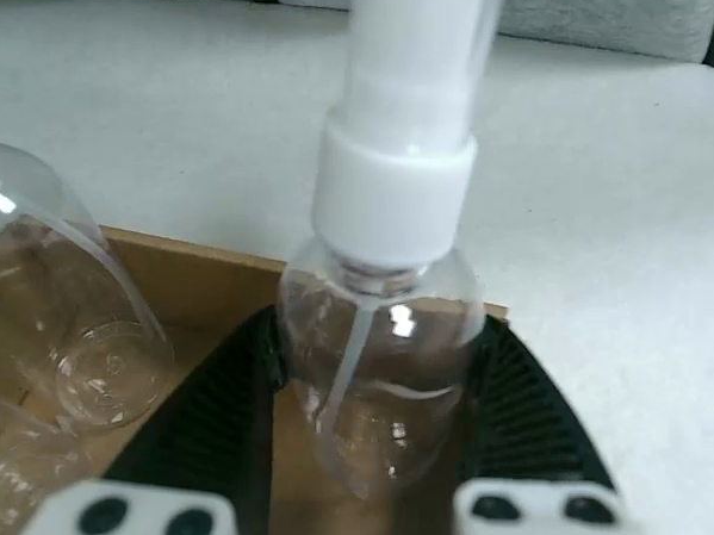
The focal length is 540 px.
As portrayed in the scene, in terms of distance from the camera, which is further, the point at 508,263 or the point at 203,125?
the point at 203,125

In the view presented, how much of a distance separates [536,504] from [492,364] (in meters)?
0.041

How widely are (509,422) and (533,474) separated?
1.3 cm

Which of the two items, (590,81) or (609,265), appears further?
(590,81)

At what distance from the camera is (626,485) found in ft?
0.561

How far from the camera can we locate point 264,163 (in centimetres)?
25.8

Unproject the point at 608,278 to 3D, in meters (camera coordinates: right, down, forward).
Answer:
(0.103, 0.004, 0.218)

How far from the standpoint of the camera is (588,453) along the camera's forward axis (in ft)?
0.283

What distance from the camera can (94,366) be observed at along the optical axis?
191 mm

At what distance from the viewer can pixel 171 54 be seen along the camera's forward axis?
30.9 cm

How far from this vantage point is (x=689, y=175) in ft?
0.823

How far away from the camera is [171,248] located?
0.158 m

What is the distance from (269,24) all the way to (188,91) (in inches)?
2.76

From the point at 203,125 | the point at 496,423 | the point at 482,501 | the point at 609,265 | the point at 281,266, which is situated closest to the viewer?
the point at 482,501

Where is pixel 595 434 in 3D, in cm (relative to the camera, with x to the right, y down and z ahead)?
(8.1, 5.7, 18.1)

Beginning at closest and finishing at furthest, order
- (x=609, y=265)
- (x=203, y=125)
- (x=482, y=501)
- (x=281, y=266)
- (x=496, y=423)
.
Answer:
(x=482, y=501)
(x=496, y=423)
(x=281, y=266)
(x=609, y=265)
(x=203, y=125)

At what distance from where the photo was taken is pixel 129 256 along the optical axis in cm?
16.5

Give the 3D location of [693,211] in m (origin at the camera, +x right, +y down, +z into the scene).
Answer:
(0.151, -0.025, 0.238)

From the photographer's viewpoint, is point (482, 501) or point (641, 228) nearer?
point (482, 501)

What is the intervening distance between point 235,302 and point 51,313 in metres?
0.061

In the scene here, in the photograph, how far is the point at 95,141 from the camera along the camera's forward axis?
0.269 meters

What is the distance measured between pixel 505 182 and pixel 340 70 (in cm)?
11.5
